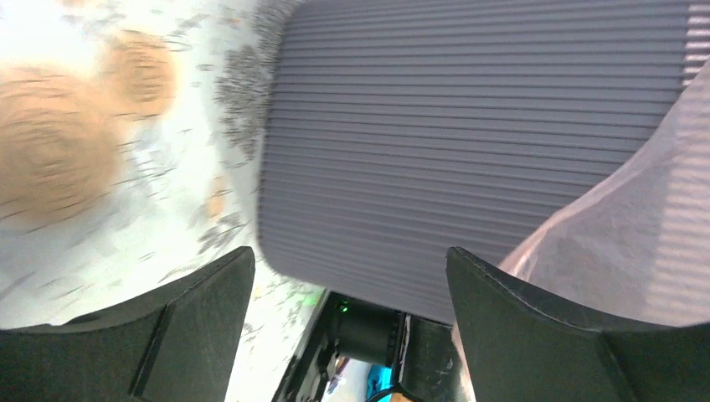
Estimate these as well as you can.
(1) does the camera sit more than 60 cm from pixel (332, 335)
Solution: No
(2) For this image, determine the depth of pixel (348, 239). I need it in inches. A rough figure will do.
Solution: About 7 in from the camera.
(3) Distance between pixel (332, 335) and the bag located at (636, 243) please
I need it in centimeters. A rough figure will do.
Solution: ~27 cm
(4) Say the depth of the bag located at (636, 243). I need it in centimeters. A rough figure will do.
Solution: Around 13 cm.
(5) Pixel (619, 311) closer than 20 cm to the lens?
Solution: Yes
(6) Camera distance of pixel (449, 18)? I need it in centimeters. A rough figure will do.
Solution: Estimated at 15 cm.
